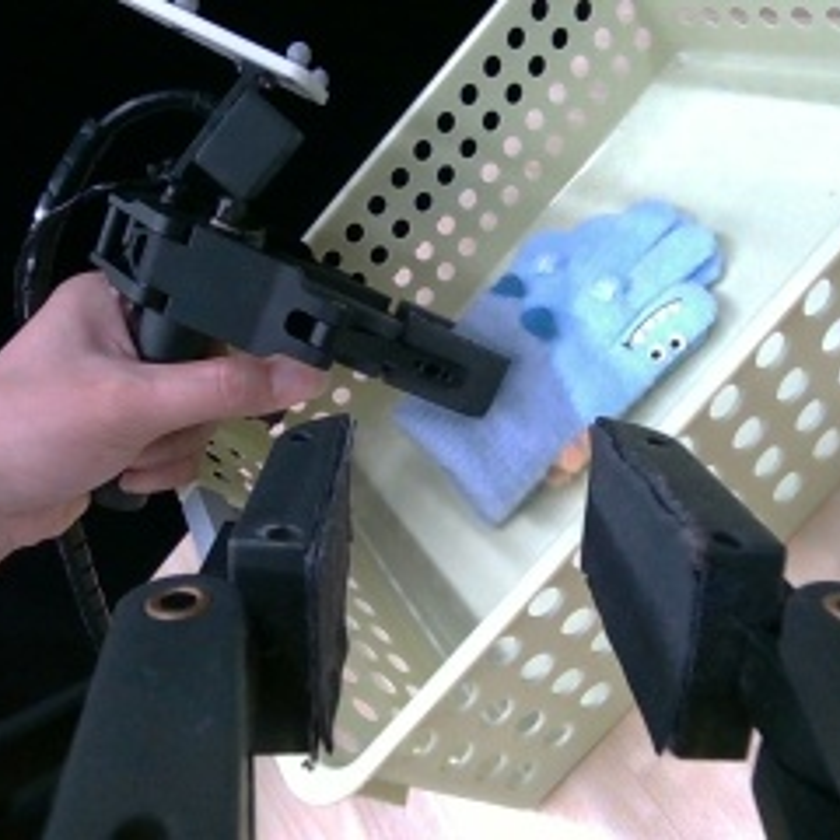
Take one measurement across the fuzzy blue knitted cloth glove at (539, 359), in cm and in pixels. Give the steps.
Actual span: about 12.7 cm
Endpoints: (434, 457), (689, 222)
Span in the image = sqrt((689 - 434)^2 + (457 - 222)^2) = 347 px
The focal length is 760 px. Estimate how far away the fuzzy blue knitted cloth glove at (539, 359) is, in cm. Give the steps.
Distance from the camera = focal length * actual span / span in the image = 760 * 12.7 / 347 = 27.8 cm
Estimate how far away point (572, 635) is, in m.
0.183
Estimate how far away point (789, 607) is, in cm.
6.8
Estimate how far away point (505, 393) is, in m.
0.275
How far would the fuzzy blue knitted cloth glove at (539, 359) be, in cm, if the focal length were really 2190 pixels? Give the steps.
Distance from the camera = focal length * actual span / span in the image = 2190 * 12.7 / 347 = 80.2 cm
